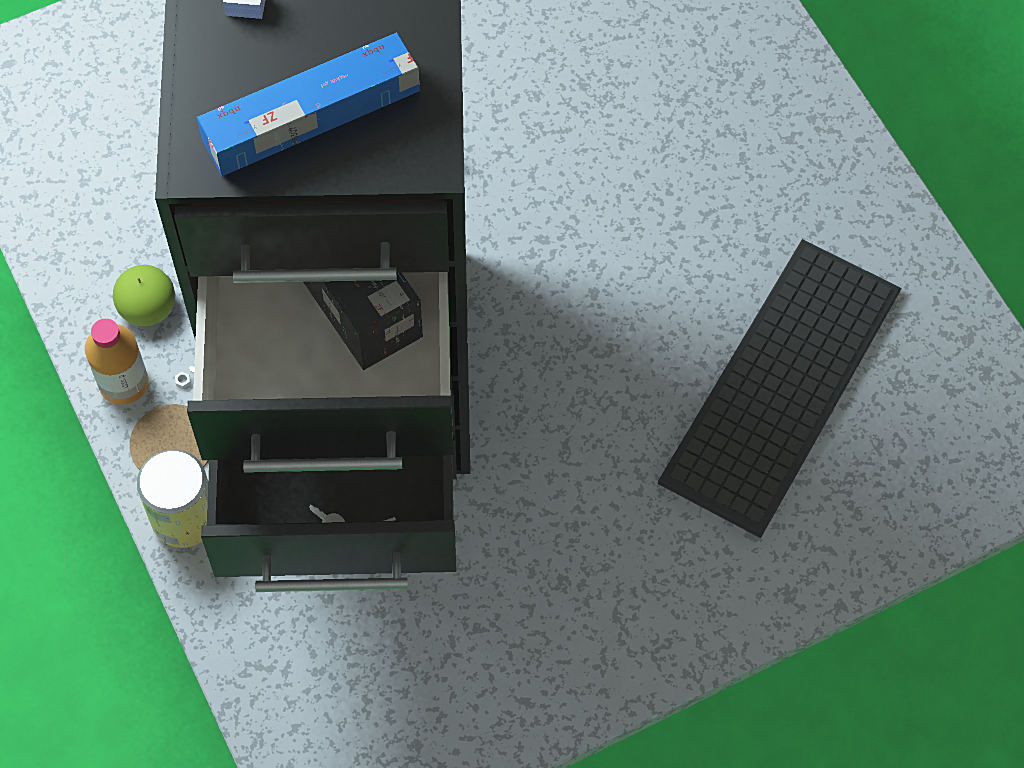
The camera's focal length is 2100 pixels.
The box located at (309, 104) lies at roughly 6 feet from the camera.
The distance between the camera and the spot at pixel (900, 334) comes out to 8 feet.
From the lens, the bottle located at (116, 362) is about 8 feet away.
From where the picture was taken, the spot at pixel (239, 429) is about 6 feet away.
